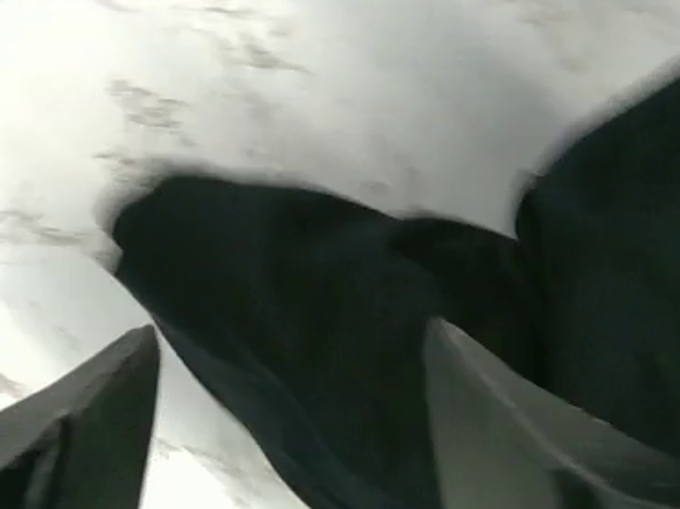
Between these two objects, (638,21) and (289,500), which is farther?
(638,21)

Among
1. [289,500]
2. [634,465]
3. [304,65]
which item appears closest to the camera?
[634,465]

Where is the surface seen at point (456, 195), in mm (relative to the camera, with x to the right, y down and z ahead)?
(76, -39, 476)

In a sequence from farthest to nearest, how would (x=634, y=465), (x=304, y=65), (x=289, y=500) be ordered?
(x=304, y=65), (x=289, y=500), (x=634, y=465)

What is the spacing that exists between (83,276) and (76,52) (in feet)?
0.478

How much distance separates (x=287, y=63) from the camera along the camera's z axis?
47.3cm

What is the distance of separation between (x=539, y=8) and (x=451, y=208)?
0.158 m

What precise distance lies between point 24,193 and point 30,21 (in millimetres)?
114

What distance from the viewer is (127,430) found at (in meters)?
0.117

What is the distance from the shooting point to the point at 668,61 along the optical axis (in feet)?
1.679

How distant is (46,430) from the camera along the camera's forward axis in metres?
0.087

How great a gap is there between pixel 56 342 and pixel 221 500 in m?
0.139

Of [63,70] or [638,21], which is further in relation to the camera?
[638,21]

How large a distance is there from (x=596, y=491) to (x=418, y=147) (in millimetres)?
421

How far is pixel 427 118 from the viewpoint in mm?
482

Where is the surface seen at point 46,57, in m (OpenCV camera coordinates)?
(-0.189, -0.127, 0.450)

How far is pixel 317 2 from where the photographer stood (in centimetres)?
48.1

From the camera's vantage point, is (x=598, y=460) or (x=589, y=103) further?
(x=589, y=103)

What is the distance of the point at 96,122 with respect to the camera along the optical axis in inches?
17.69

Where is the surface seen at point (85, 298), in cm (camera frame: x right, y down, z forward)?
(-15.7, 2.7, 43.4)

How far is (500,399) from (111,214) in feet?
1.247

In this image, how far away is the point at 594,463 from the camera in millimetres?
80

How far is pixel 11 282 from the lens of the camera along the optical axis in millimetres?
429
